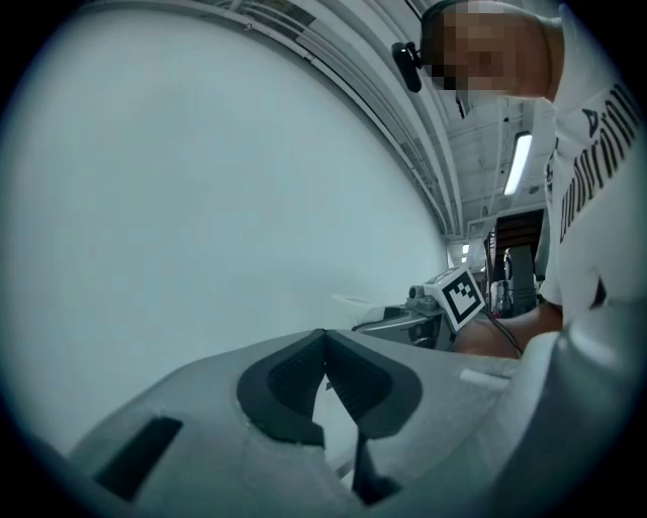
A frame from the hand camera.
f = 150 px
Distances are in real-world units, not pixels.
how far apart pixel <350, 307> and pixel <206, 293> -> Roughly 27.0 cm in a straight line.
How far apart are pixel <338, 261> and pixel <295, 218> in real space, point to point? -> Just about 20.4 cm.
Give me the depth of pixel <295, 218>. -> Roughly 42.2 cm from the viewpoint.
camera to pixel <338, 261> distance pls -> Estimated at 51.8 cm.
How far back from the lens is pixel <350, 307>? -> Its depth is about 19.4 cm.
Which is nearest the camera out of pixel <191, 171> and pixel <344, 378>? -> Closer: pixel <344, 378>
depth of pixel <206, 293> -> Its depth is about 25.1 cm.
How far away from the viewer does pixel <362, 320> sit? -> Roughly 18.3 cm from the viewpoint.
